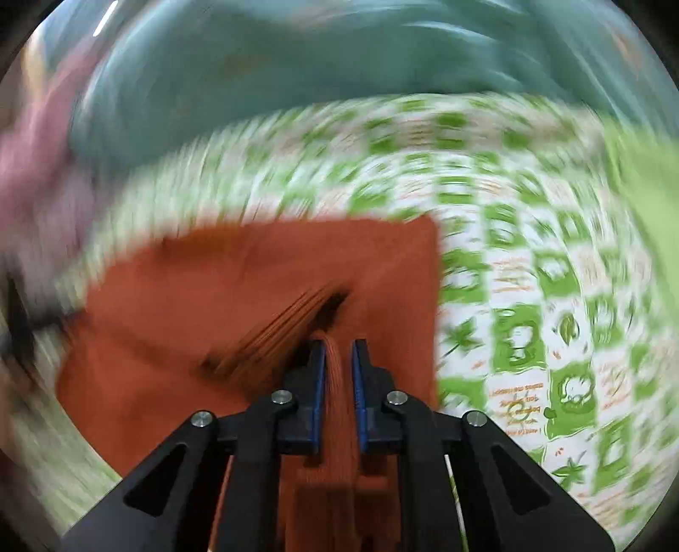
<question>40 centimetres — is the green checked sheet at (530,263) closer than that to the camera? Return a boolean.</question>
<answer>true</answer>
<question>Which has more distance from the camera: the teal quilt at (296,76) or the orange sweater at (254,297)?</question>
<answer>the teal quilt</answer>
<question>Work out how much farther the point at (147,161) lies from the camera than the point at (425,207) does. Measure in cm.</question>
<answer>18.7 centimetres</answer>
<question>How far away from the viewer does the point at (214,200) sit (cm)?</question>
<answer>30.1 centimetres</answer>
<question>How distant is the orange sweater at (254,297) from the teal quilt at (296,76) (cm)?</question>
<answer>28.5 centimetres</answer>
<question>The point at (307,153) to the green checked sheet at (530,263), how far (cm)?</question>
<answer>27.0 centimetres</answer>
<question>Find the distance between the point at (338,111) and the camera. Measure in cm.</question>
<answer>26.8 centimetres</answer>
<question>What's the range from the camera to the point at (307,153) (cm)?</question>
<answer>29.6 centimetres</answer>
